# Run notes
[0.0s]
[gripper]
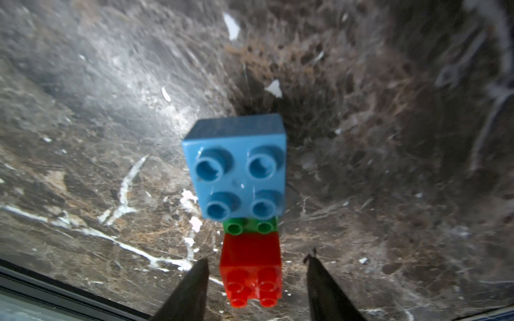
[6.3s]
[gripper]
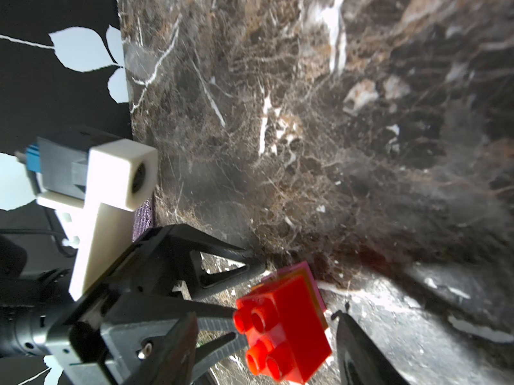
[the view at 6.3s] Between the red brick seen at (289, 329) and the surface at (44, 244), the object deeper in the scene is the surface at (44, 244).
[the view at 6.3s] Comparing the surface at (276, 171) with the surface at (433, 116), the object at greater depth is the surface at (276, 171).
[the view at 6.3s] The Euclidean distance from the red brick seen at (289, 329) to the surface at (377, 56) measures 13 cm.
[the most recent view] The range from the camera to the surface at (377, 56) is 10 cm.
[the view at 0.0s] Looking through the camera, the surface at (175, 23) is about 7 cm away.
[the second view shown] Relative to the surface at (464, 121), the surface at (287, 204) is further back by 7 cm.
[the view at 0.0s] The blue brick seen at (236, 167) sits 6 cm from the camera.
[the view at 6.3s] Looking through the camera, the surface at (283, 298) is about 11 cm away.
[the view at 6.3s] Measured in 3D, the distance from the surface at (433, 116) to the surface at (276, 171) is 9 cm.
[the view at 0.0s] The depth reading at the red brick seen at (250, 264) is 9 cm.
